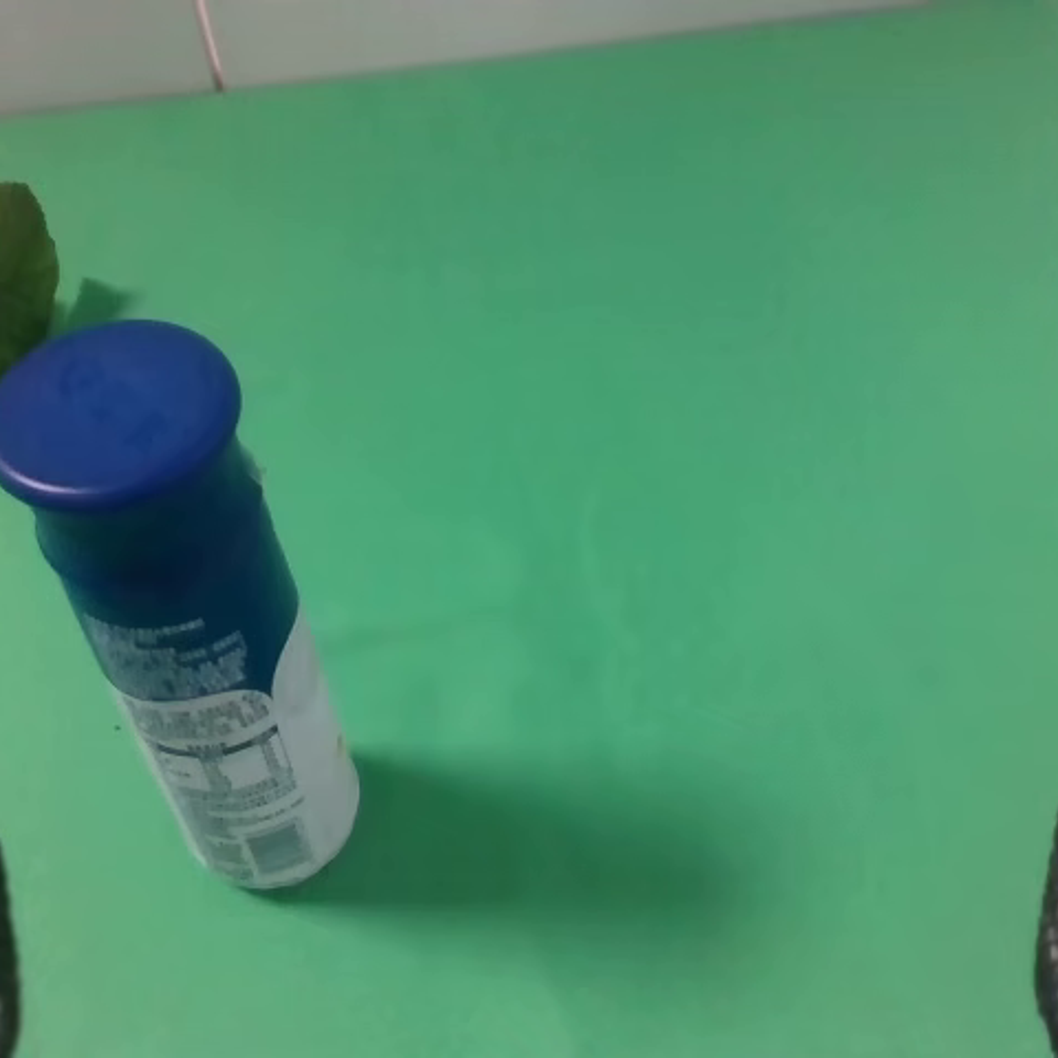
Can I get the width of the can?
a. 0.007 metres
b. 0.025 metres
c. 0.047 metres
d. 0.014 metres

c. 0.047 metres

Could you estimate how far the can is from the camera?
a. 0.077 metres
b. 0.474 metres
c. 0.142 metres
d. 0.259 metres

d. 0.259 metres

